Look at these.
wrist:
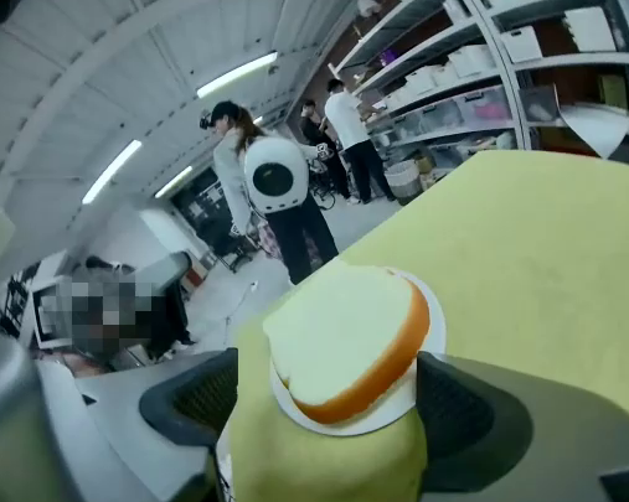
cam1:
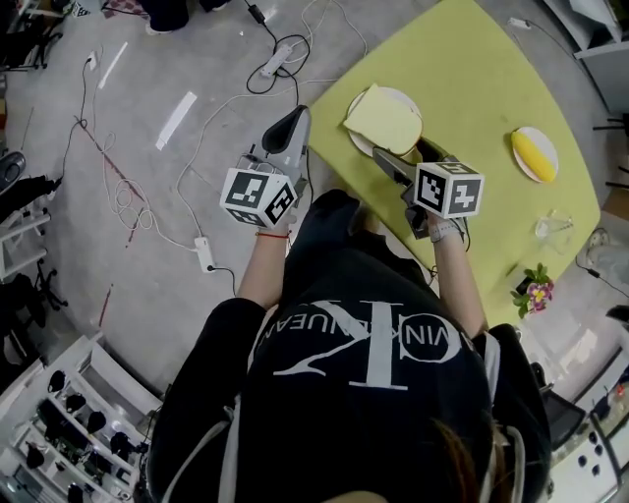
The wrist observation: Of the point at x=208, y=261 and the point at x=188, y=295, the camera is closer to the point at x=188, y=295.
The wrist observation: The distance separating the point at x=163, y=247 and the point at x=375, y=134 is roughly 16.8 feet.
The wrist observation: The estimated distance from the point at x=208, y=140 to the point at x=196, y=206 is 6.4 feet.
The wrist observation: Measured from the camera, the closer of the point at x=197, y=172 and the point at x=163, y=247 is the point at x=163, y=247.
